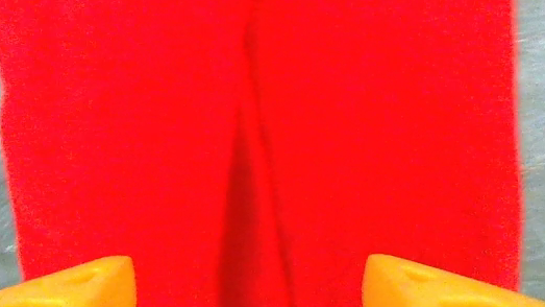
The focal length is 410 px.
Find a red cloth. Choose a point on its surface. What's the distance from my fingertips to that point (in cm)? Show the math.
Where the fingertips would meet: at (248, 274), depth ≈ 9.3 cm
Red cloth: at (257, 67), depth ≈ 13.2 cm
Forward = object depth − fingertip depth = 13.2 − 9.3 = 3.9 cm
Right of the fingertips ≈ 0.3 cm
Down from the fingertips ≈ -5.3 cm
Distance = √(forward² + right² + down²) = √(3.9² + 0.3² + (-5.3)²) = 6.6 cm
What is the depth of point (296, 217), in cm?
13.0
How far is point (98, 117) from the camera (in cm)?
14.9
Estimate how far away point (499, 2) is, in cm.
11.4
